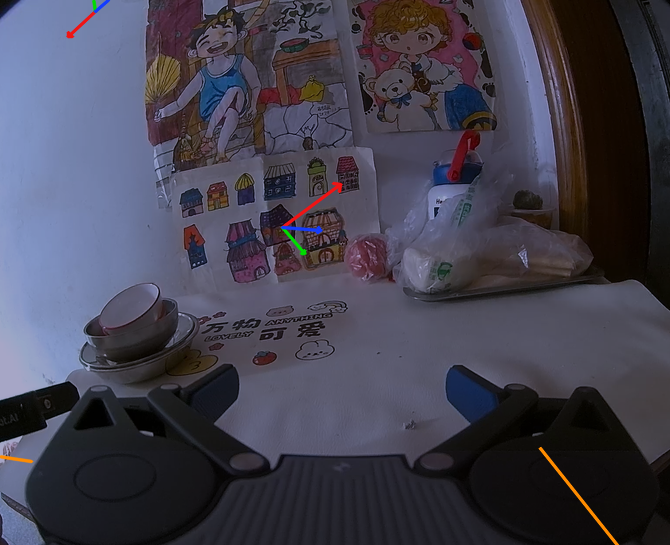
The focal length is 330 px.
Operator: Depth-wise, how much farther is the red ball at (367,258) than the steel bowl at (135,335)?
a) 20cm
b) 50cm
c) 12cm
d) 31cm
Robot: a)
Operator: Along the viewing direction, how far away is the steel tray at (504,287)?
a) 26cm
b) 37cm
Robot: b)
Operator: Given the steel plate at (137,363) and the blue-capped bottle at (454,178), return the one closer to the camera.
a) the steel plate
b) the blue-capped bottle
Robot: a)
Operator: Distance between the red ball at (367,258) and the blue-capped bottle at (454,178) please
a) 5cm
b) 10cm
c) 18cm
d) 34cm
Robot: c)
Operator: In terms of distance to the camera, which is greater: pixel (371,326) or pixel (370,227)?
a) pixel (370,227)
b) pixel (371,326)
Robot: a)
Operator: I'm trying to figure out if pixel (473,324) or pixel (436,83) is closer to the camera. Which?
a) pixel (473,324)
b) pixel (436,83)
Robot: a)
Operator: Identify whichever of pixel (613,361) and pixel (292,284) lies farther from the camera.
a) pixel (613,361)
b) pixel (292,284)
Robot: b)
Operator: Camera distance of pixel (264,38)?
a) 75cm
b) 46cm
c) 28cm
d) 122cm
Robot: b)
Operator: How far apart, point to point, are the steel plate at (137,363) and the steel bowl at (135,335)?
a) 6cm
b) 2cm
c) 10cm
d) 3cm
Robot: d)
